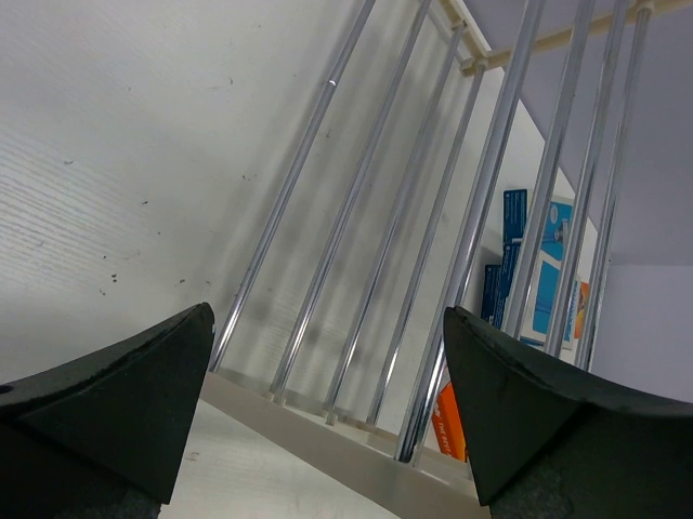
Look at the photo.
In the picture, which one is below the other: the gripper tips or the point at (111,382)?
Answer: The point at (111,382).
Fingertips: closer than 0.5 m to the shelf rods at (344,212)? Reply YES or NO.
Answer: YES.
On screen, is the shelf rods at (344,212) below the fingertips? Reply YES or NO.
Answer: NO.
